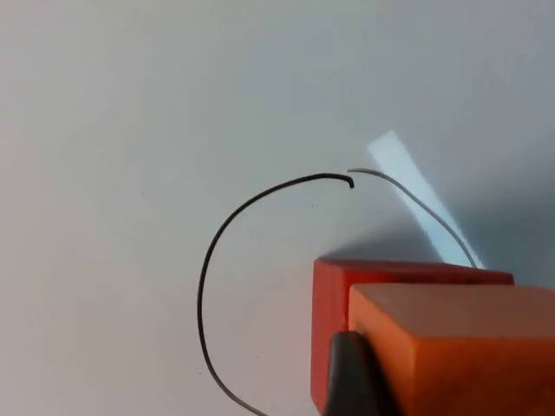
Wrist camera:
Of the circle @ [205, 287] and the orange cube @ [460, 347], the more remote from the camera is the circle.
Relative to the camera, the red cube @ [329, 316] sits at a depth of 162 mm.
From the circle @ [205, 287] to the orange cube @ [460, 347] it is 127 mm.
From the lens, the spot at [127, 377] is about 196 mm away.
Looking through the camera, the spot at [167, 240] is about 200 mm away.
